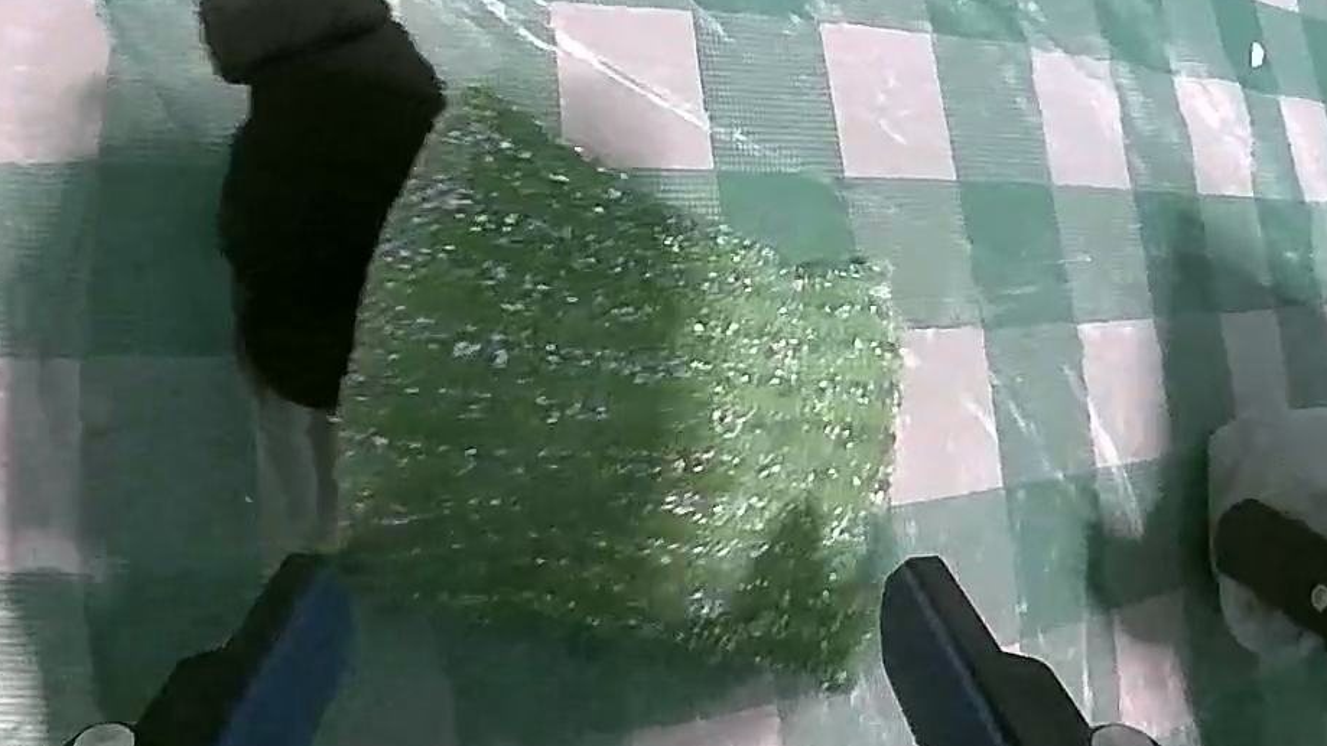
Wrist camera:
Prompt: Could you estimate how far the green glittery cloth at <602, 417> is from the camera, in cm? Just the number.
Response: 12.4

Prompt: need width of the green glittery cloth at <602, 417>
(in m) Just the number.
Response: 0.066

